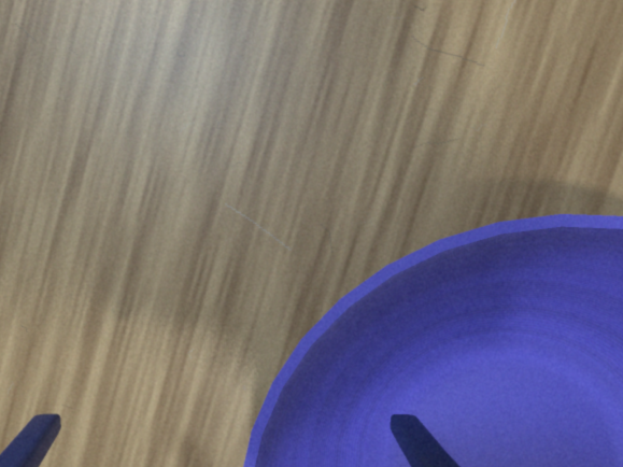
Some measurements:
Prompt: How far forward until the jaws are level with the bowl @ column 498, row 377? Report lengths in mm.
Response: around 36 millimetres

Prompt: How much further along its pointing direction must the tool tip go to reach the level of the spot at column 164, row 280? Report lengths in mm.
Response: around 62 millimetres

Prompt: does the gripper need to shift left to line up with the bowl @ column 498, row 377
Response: no

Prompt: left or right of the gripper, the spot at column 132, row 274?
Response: left

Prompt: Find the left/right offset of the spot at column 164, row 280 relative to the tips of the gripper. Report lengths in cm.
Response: 2.3 centimetres left

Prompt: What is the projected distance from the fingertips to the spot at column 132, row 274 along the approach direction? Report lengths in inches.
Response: around 2.5 inches

